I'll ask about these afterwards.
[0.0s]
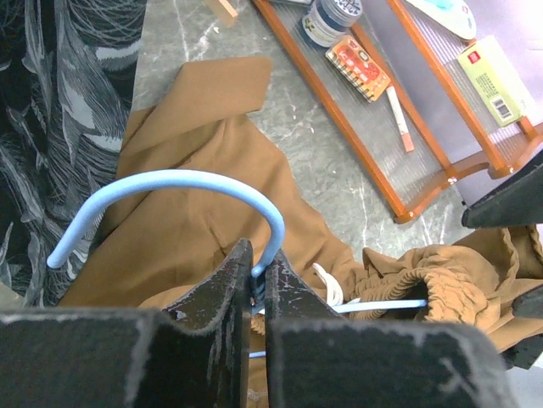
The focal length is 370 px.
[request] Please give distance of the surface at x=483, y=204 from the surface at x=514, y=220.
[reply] They're about 22 millimeters apart.
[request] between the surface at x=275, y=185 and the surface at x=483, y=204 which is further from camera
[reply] The farther one is the surface at x=275, y=185.
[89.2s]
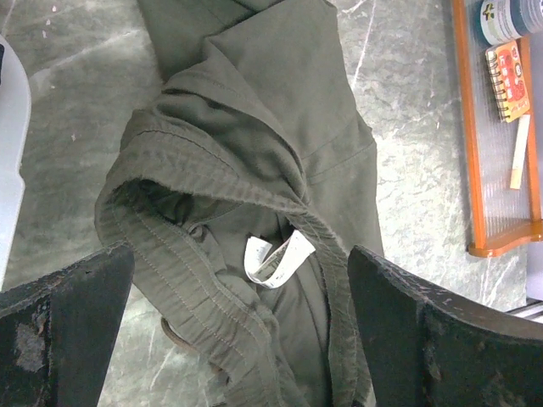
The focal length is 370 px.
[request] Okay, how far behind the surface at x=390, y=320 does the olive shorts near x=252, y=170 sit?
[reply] Looks like 188 millimeters.
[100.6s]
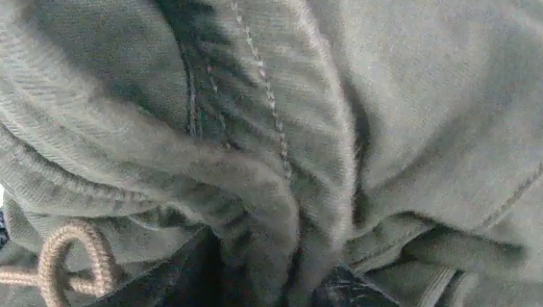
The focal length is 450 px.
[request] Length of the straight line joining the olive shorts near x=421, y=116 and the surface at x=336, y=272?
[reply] ~54 millimeters
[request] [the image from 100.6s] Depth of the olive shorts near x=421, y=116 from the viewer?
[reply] Roughly 130 millimeters from the viewpoint.
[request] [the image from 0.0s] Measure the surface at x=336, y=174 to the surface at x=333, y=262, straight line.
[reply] The distance is about 162 millimeters.
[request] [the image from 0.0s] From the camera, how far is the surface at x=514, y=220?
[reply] 216 millimeters.
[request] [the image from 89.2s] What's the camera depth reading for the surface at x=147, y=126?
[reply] Close to 229 millimeters.
